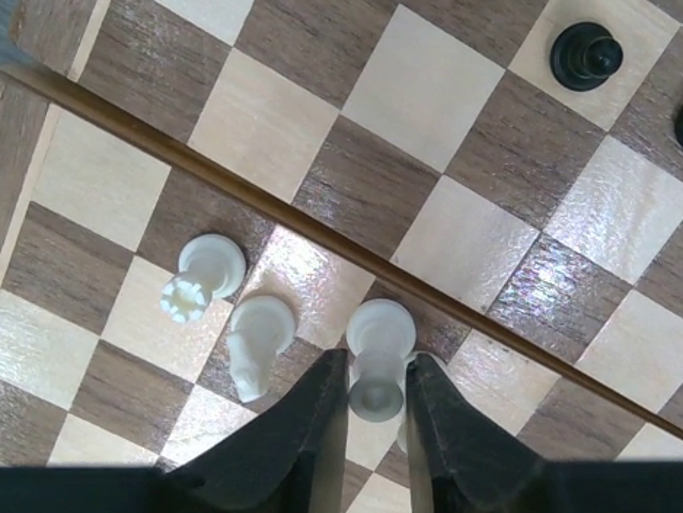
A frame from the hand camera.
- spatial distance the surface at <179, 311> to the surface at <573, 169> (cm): 10.4
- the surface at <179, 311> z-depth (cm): 15.2
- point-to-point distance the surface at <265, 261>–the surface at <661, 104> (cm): 11.0
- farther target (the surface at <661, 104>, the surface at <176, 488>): surface at <661, 104>
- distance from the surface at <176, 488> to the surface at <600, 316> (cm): 15.5
